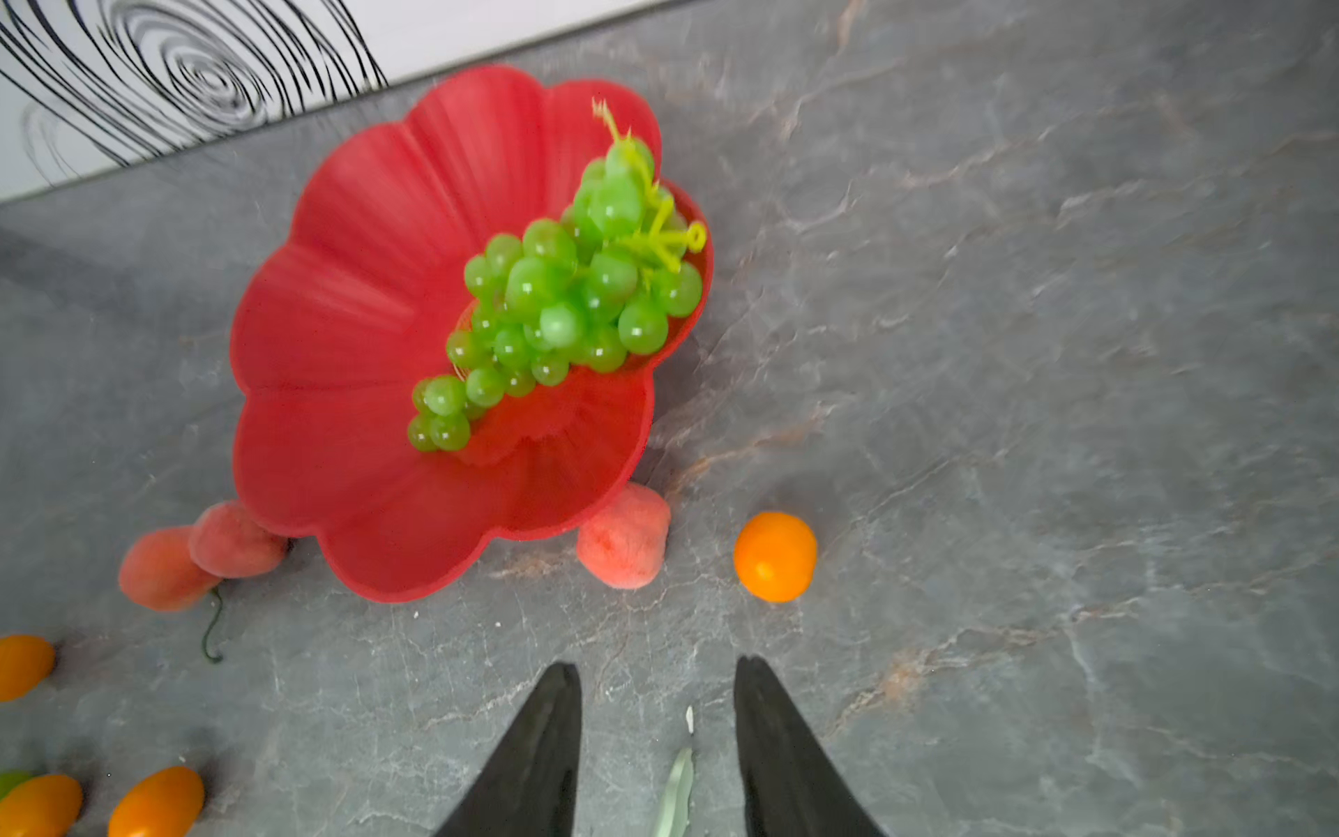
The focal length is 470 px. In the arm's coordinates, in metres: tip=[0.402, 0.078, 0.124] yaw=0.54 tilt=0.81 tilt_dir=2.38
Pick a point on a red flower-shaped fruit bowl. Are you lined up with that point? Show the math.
Red flower-shaped fruit bowl: pixel (351, 309)
Going straight down, the gripper lands at: (723, 626)
Offset right in the image: about -0.209 m
Offset up in the image: about 0.164 m
Image right, in the arm's axes = (cos(yaw), sin(yaw)) = (cos(0.54), sin(0.54)) = (0.858, 0.514)
Image up, in the arm's axes = (-sin(yaw), cos(yaw)) = (-0.514, 0.858)
Move = offset right * image right + offset up * image up = -0.209 * (0.858, 0.514) + 0.164 * (-0.514, 0.858) = (-0.264, 0.033) m
Target = tip + move = (0.402, 0.078) + (-0.264, 0.033) = (0.138, 0.111) m
Distance to move = sqrt((-0.264)^2 + 0.033^2) = 0.266 m
Lined up (within 0.02 m)? 0.266 >= 0.02, so no
